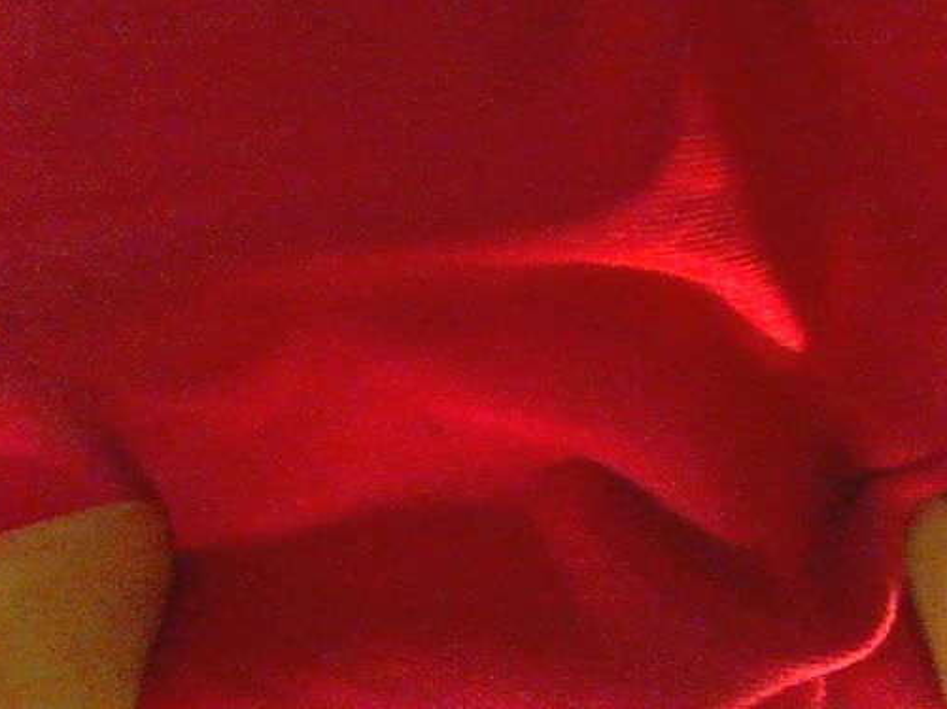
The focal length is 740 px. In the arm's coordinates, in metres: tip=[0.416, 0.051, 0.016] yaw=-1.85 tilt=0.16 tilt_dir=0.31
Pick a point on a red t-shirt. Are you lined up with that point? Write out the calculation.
Red t-shirt: pixel (537, 227)
Spot straight below the gripper: (537, 537)
Error right in the picture ≈ 0.000 m
Error up in the picture ≈ 0.040 m
Picture right, in the arm's axes = (cos(yaw), sin(yaw)) = (cos(-1.85), sin(-1.85)) = (-0.276, -0.961)
Picture up, in the arm's axes = (-sin(yaw), cos(yaw)) = (0.961, -0.276)
Move = error right · picture right + error up · picture up = 0.000 · (-0.276, -0.961) + 0.040 · (0.961, -0.276) = (0.038, -0.011) m
New position = tip + move = (0.416, 0.051) + (0.038, -0.011) = (0.454, 0.040) m
Length of the move = √(0.038² + (-0.011)²) = 0.040 m
Lined up (within 0.02 m)? 0.040 ≥ 0.02, so no
